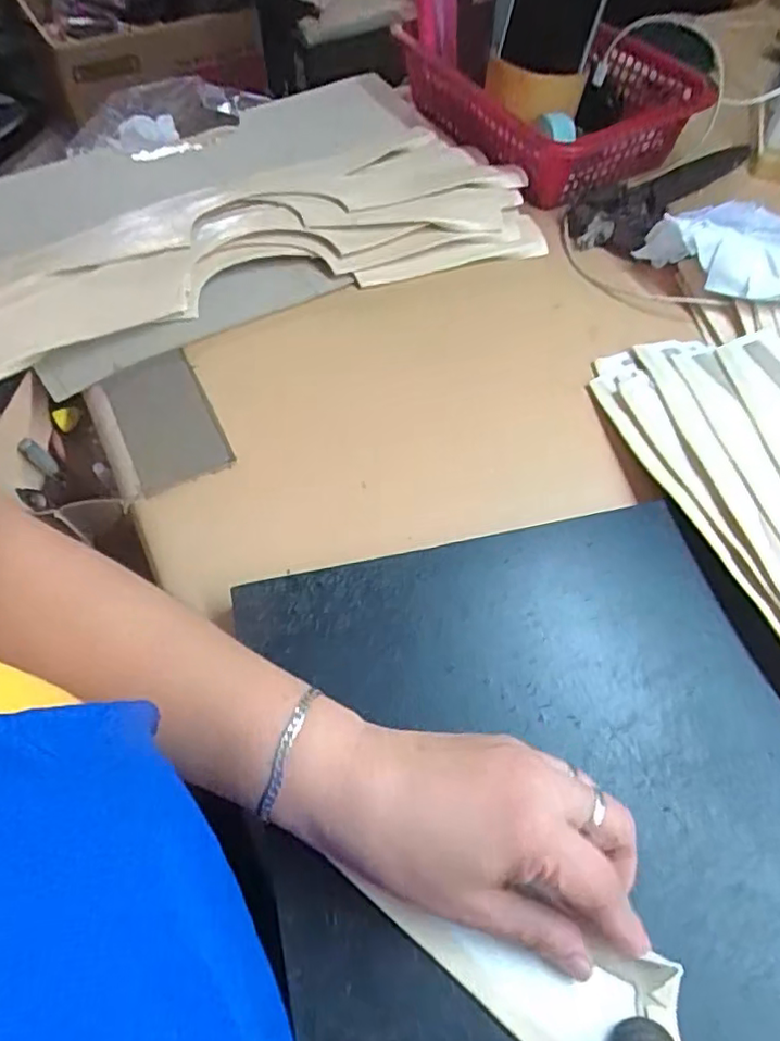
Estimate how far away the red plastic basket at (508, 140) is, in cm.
63.3
